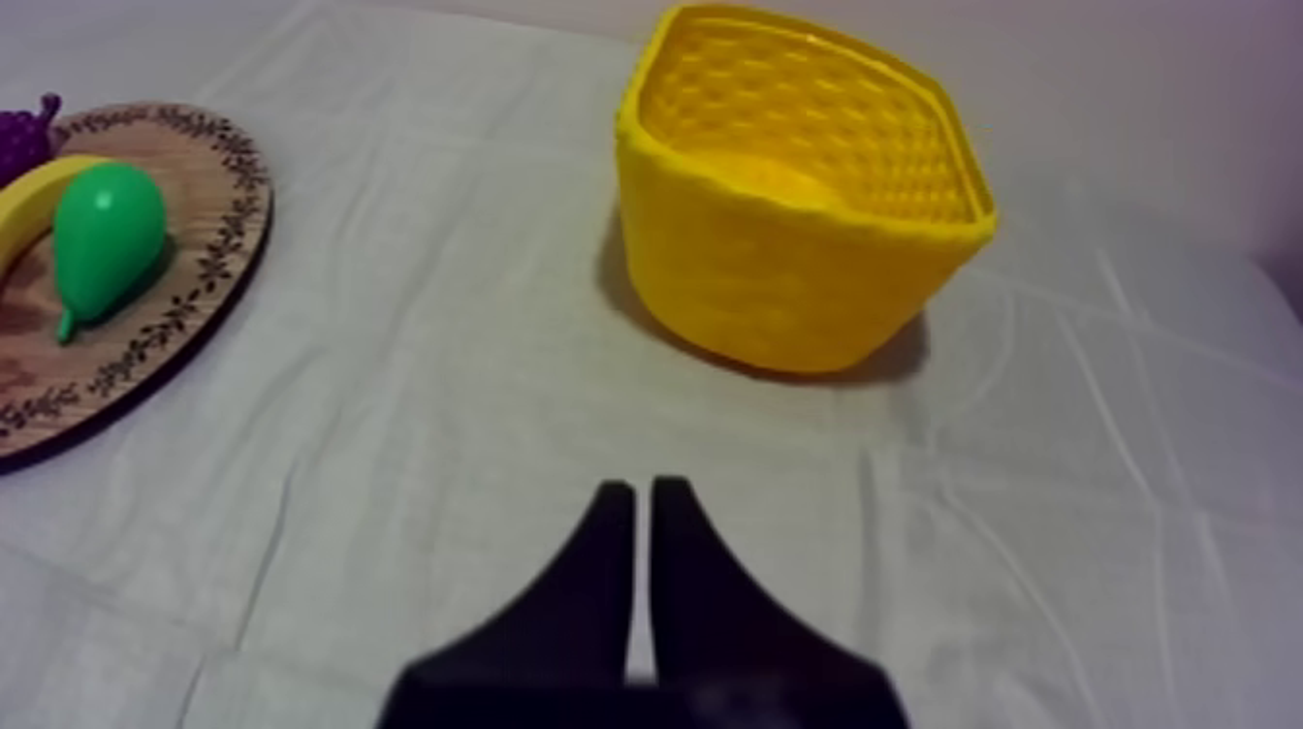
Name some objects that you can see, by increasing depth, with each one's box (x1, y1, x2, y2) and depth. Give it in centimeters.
1. green toy pear: [52, 163, 167, 343]; 28.3 cm
2. round wooden tray: [0, 103, 271, 473]; 37.2 cm
3. yellow basket: [617, 6, 997, 372]; 48.3 cm

